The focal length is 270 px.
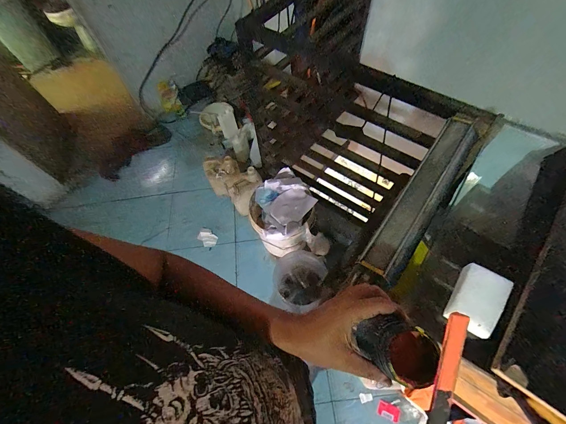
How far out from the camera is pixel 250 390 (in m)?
0.302

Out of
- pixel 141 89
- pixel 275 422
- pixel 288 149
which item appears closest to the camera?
pixel 275 422

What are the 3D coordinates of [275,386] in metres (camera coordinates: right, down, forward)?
(-0.010, 0.222, 0.342)

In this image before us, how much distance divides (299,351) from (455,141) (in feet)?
1.559

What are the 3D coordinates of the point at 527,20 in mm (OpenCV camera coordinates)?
(1188, -930, 1311)

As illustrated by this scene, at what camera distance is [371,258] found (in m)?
0.429

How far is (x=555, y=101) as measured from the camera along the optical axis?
1432 mm

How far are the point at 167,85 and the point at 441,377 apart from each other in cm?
204.6

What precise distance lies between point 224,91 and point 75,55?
1.364 meters

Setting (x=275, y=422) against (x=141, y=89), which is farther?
(x=141, y=89)

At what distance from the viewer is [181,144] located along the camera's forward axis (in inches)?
73.86

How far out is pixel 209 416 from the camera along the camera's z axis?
0.817 feet

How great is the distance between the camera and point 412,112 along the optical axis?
1957mm

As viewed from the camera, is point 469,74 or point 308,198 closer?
point 308,198

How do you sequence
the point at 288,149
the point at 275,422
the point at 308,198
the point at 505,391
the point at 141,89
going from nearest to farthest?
the point at 275,422
the point at 505,391
the point at 308,198
the point at 288,149
the point at 141,89

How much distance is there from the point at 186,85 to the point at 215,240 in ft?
4.208

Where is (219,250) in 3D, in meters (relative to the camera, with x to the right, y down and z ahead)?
(-0.364, 0.217, 1.534)

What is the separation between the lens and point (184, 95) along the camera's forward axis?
2082mm

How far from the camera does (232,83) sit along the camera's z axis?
1749 mm

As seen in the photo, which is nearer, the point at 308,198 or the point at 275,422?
the point at 275,422

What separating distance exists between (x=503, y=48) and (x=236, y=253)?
1.795 metres

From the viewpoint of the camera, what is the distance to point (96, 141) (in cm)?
189.1

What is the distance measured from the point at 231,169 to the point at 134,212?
0.705m
